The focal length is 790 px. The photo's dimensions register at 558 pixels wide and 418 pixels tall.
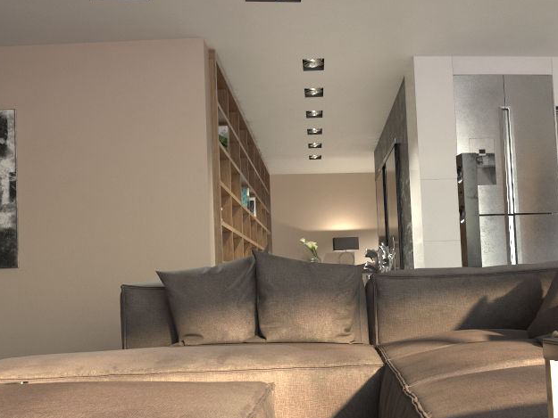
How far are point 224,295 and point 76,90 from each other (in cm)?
327

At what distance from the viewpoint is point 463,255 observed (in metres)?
3.89

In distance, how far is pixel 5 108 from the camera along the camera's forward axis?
233 inches

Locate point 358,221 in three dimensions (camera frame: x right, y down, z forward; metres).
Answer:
(1.34, 0.21, 13.11)

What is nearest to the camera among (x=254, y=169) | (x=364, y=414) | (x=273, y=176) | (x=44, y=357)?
(x=364, y=414)

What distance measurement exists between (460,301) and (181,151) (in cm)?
308

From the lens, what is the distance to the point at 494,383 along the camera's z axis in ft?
5.20

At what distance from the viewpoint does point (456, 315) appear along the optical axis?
320 centimetres

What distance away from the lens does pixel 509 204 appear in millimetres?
6492

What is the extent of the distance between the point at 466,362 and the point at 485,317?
4.08 feet

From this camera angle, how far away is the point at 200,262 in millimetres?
5717

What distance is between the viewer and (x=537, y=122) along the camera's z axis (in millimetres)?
6549

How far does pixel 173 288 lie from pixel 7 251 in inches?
119

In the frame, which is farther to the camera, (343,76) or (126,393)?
(343,76)

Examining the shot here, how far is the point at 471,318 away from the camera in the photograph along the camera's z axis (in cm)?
319

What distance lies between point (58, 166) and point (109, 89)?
0.68 metres

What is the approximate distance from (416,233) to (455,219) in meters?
0.44

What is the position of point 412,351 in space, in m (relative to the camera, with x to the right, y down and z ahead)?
(0.45, 0.48, 2.61)

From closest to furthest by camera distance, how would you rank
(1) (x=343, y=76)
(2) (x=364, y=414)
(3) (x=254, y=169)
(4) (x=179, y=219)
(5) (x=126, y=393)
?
(5) (x=126, y=393) < (2) (x=364, y=414) < (4) (x=179, y=219) < (1) (x=343, y=76) < (3) (x=254, y=169)

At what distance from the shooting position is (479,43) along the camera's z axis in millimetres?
6187

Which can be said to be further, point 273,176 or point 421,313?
point 273,176

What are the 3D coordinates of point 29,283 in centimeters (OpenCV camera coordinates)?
(-181, 55, 578)
